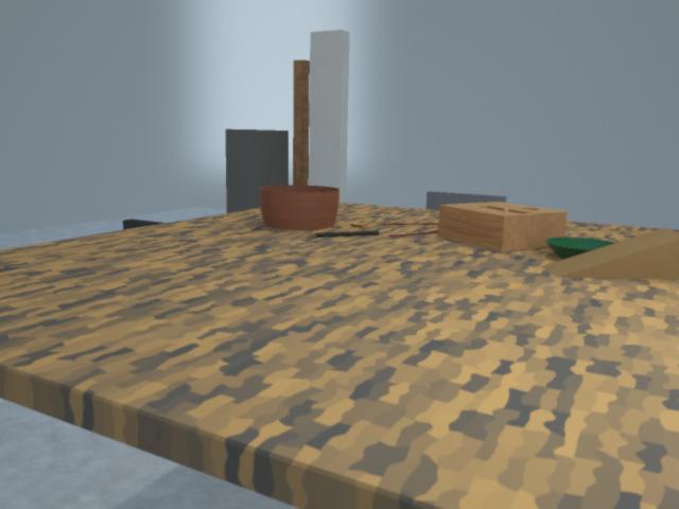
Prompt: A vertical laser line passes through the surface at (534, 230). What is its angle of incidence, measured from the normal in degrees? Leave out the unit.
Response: 90

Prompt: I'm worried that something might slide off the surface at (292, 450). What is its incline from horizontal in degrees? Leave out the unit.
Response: 0

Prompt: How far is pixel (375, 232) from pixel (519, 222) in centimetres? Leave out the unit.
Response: 26

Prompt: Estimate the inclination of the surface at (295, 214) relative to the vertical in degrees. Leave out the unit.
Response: 8

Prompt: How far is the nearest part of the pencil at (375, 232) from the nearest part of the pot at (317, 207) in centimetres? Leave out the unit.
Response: 8

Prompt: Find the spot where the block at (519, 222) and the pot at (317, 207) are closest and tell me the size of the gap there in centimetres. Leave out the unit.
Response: 21

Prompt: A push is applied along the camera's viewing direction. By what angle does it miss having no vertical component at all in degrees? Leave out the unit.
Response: 11

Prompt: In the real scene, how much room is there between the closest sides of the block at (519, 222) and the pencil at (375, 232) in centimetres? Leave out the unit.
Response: 11

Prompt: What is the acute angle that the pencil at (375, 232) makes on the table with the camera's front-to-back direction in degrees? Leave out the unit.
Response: 70

